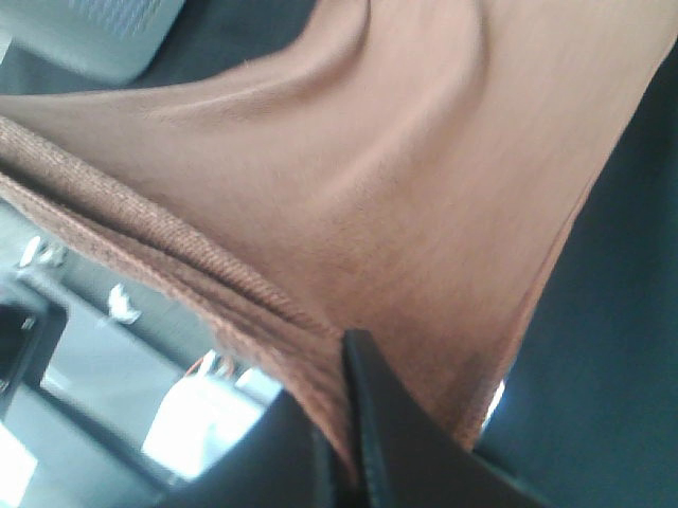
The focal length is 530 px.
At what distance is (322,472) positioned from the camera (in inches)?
2.66

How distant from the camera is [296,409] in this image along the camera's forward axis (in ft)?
0.277

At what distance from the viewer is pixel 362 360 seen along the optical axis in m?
0.100

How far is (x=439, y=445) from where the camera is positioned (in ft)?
0.246

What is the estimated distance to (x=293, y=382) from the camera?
94 mm

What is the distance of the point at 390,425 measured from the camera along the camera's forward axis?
0.261 ft

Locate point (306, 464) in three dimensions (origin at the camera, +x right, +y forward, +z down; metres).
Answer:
(-0.004, 0.069, 0.030)

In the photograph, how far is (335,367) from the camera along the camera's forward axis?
0.329ft

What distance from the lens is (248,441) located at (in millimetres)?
75

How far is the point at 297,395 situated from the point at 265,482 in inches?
0.94

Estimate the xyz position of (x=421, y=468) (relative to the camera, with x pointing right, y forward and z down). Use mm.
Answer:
(10, 68, 30)

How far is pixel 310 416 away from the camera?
0.270 ft

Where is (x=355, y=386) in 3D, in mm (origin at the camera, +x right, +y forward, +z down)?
(3, 94, 27)
